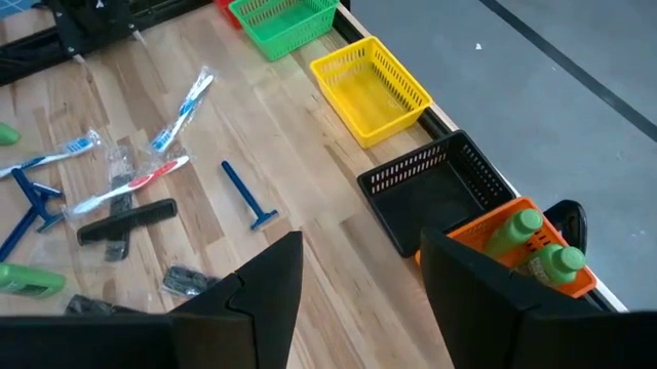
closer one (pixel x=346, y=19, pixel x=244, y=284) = pixel x=244, y=284
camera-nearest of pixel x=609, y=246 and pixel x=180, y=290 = pixel x=180, y=290
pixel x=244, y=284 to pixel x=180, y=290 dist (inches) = 15
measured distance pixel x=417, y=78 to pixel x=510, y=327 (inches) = 67
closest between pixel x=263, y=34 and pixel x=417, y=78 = pixel x=263, y=34
